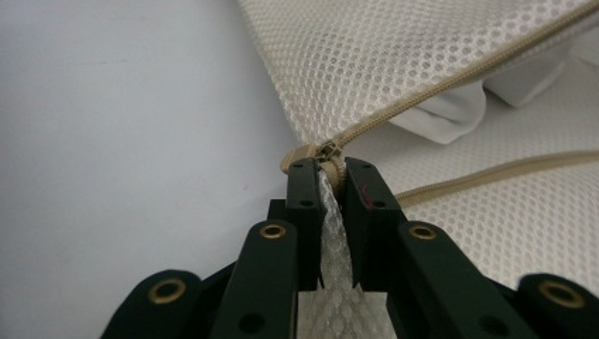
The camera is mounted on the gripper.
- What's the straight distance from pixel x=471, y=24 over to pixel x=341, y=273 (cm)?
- 10.3 centimetres
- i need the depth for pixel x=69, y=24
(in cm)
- 26.0 centimetres
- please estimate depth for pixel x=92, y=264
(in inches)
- 5.0 inches
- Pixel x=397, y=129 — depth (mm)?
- 182 millimetres
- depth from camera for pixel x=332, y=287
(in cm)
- 9.0 centimetres
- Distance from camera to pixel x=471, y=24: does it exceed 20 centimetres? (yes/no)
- No
